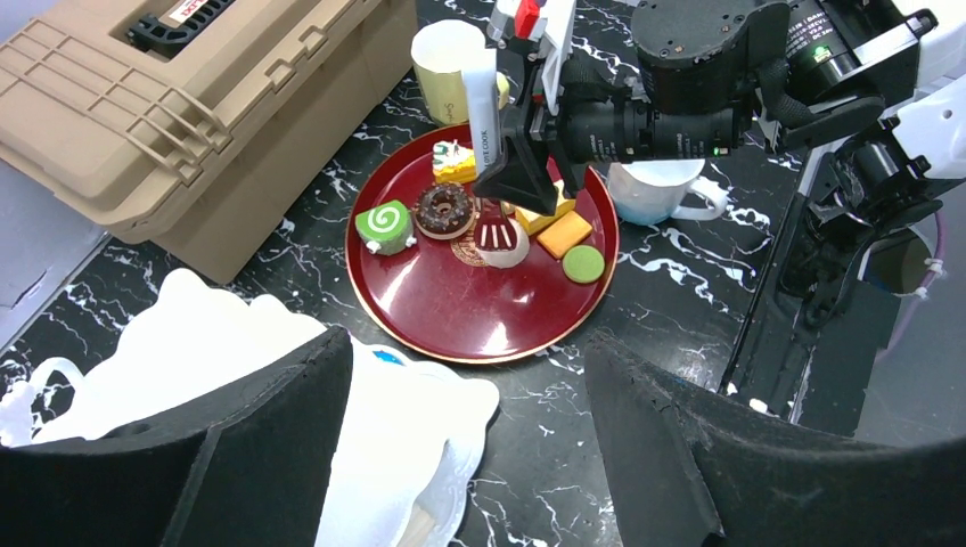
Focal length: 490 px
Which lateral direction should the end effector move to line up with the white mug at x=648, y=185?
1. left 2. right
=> 2
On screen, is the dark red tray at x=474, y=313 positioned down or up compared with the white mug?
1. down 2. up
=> 1
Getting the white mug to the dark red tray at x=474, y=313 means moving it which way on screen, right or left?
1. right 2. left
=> 2
